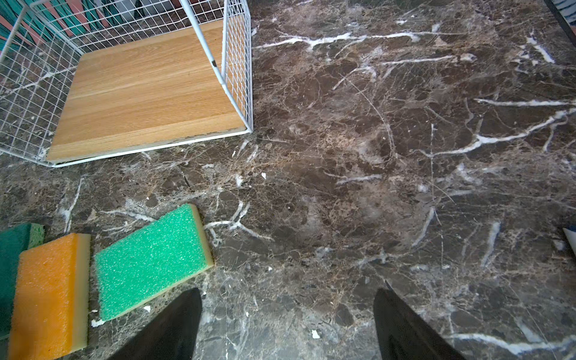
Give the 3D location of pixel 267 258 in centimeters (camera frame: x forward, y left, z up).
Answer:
(21.3, 1.9, -7.1)

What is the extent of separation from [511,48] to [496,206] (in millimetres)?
185

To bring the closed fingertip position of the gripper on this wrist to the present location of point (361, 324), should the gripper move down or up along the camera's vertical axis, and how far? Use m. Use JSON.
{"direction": "down", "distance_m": 0.066}

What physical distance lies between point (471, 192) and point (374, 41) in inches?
8.26

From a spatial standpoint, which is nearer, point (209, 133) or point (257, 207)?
point (257, 207)

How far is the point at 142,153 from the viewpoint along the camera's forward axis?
0.919 feet

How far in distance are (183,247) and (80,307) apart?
13.8 centimetres

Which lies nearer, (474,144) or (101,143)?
(474,144)

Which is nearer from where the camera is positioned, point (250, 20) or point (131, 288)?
point (131, 288)

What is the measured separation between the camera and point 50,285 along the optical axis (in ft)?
0.74

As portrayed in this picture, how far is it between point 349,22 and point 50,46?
55.3 cm

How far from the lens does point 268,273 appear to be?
20.8cm

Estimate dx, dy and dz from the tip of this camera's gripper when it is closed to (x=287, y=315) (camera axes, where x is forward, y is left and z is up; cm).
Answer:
(10.0, -0.3, -6.6)

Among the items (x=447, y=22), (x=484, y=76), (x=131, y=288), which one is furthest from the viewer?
(x=447, y=22)

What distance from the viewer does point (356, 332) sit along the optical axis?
0.595ft

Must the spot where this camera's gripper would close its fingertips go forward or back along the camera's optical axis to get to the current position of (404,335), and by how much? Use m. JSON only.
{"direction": "back", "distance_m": 0.024}

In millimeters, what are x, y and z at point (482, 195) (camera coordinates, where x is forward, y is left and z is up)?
(196, -192, -8)

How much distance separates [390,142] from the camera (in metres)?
0.23

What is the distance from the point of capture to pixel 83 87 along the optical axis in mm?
318

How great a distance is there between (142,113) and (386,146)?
12.60 inches

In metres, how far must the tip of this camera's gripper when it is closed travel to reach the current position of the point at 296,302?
0.12

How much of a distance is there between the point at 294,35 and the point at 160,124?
0.735ft

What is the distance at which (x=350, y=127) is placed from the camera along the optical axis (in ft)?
0.79

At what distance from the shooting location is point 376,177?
0.22 metres

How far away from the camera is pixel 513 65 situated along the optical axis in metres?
0.23

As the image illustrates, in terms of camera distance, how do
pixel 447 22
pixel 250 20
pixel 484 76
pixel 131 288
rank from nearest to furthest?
pixel 131 288, pixel 484 76, pixel 447 22, pixel 250 20

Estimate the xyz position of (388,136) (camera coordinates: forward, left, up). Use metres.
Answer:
(0.229, -0.117, 0.052)
